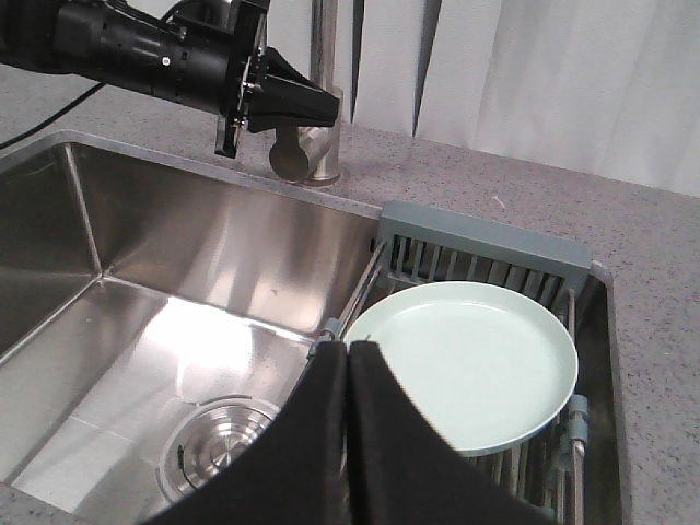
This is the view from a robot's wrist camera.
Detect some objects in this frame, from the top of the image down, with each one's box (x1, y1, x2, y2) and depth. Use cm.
metal faucet: [269, 0, 342, 186]; 50.2 cm
stainless steel sink: [0, 133, 629, 525]; 68.0 cm
gray dish rack: [319, 201, 592, 525]; 52.9 cm
white plate: [345, 282, 578, 456]; 43.9 cm

